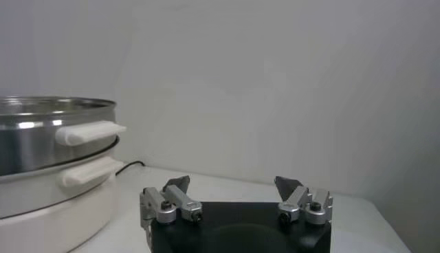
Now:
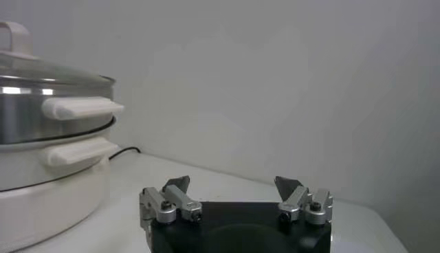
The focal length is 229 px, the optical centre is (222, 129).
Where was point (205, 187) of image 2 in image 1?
[207, 193]
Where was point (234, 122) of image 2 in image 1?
[229, 129]
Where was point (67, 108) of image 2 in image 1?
[77, 135]
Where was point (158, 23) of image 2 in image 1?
[150, 43]
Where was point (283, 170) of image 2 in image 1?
[280, 169]
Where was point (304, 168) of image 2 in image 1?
[300, 167]
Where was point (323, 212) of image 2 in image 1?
on the gripper
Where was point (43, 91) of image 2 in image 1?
[53, 122]
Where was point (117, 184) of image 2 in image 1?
[125, 197]
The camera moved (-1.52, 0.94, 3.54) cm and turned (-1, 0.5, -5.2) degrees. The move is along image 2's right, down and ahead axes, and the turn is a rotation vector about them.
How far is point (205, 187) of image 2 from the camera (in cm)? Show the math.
In image 1: (207, 193)
Lens distortion: small
Without the rotation = (207, 193) rotated by (1, -0.5, 5.2) degrees = (200, 187)
Disparity in x = 200 - 205 = -5 px, too small to triangulate
Depth by eye ≈ 52.8 cm
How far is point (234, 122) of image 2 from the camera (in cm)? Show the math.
In image 1: (229, 129)
Lens distortion: small
Without the rotation = (229, 129) rotated by (1, -0.5, 5.2) degrees = (227, 126)
Disparity in x = 227 - 234 = -7 px, too small to triangulate
Depth by eye ≈ 58.5 cm
